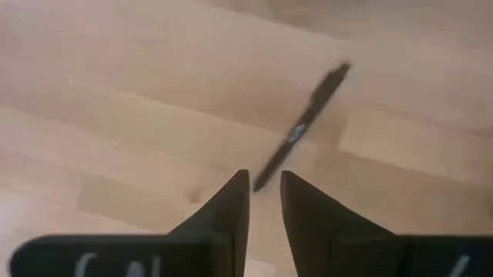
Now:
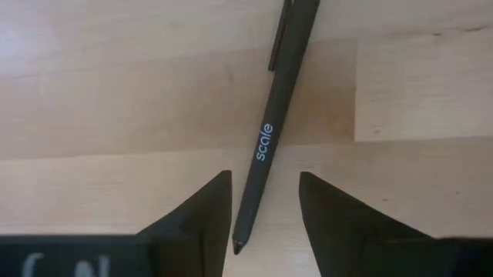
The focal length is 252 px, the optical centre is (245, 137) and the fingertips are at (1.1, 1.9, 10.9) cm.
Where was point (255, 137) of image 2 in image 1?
[290, 130]
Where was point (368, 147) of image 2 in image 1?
[342, 154]
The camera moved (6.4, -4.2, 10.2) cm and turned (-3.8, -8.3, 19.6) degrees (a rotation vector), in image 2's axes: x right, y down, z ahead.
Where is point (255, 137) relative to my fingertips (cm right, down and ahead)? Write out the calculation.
Same point in image 1: (290, 130)
Lens distortion: small
Corrected for the turn = (290, 130) rotated by (3.8, 8.3, -19.6) degrees = (320, 91)
Disparity in x = 320 - 255 = 65 px
Pixels from centre = 320 - 245 = 75 px
Depth = (focal length * move right - pixels from centre * move ahead) / disparity = (252 * 6.4 - 75 * 10.2) / 65 = (1612.8 - 765) / 65 = 847.8 / 65 = 13.0 cm
Right of the camera = (x - centre x) * depth / focal length = (255 - 245) * 13.0 / 252 = 0.5 cm
Down from the camera = (y - centre y) * depth / focal length = (137 - 137) * 13.0 / 252 = 0.0 cm
Offset = (right, down, depth) - fingertips = (0.5, 0.0, 13.0) - (1.1, 1.9, 10.9) = (-0.6, -1.9, 2.1) cm
Would closing now pinch that exact spot? no
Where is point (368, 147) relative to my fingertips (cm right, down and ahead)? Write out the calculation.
Same point in image 1: (342, 154)
Lens distortion: small
Corrected for the turn = (342, 154) rotated by (3.8, 8.3, -19.6) degrees = (383, 96)
Disparity in y = 96 - 147 = -51 px
Pixels from centre = 96 - 137 = -41 px
Depth = (focal length * move down - pixels from centre * move ahead) / disparity = (252 * (-4.2) - (-41) * 10.2) / (-51) = (-1058.4 - (-418.2)) / (-51) = -640.2 / (-51) = 12.6 cm
Right of the camera = (x - centre x) * depth / focal length = (368 - 245) * 12.6 / 252 = 6.1 cm
Down from the camera = (y - centre y) * depth / focal length = (147 - 137) * 12.6 / 252 = 0.5 cm
Offset = (right, down, depth) - fingertips = (6.1, 0.5, 12.6) - (1.1, 1.9, 10.9) = (5.0, -1.4, 1.7) cm
Would closing now pinch that exact spot? no
